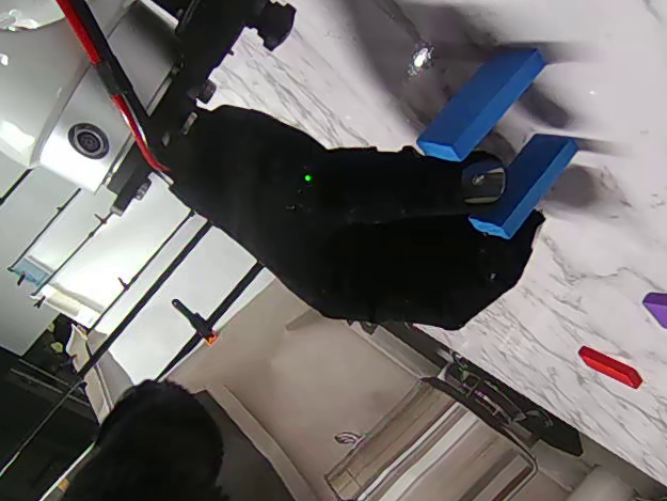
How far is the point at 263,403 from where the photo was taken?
43.03 inches

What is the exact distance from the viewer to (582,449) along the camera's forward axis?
2.331 feet

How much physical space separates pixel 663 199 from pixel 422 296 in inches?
3.92

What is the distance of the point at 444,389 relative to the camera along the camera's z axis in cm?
90.5

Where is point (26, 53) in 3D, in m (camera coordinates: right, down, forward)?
(-0.097, -0.061, 0.205)

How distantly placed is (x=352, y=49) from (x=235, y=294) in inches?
37.89

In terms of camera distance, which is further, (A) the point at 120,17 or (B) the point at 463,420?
(B) the point at 463,420

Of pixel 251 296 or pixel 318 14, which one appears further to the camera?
pixel 251 296

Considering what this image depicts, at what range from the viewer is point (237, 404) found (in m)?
1.118

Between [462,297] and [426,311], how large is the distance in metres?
0.017

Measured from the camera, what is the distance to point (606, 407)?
48.8 centimetres

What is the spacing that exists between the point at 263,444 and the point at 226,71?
0.733 m

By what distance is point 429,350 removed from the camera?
97.3 cm

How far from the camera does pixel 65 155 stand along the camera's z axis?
224 millimetres

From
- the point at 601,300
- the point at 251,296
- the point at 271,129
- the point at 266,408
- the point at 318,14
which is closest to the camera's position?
the point at 271,129

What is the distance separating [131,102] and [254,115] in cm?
4.5

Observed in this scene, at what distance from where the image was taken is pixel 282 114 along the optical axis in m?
0.467

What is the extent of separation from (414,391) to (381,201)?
78.8 cm

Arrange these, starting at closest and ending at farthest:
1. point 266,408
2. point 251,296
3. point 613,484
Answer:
point 613,484 < point 266,408 < point 251,296

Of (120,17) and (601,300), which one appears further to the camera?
(601,300)

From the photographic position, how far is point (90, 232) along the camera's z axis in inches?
184.37

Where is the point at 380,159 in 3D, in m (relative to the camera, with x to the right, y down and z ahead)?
(0.018, -0.032, 0.214)

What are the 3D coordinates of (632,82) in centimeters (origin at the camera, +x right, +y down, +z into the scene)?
(8.7, -4.9, 16.8)
